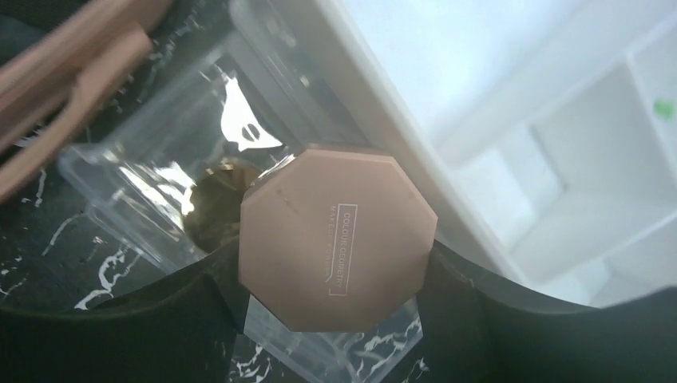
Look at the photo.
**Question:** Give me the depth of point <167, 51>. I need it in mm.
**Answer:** 277

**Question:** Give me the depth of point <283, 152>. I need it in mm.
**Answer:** 318

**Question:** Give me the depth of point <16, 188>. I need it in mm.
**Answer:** 202

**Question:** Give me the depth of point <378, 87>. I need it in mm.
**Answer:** 119

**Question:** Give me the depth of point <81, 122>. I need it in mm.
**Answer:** 205

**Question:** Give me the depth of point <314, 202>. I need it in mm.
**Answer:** 107

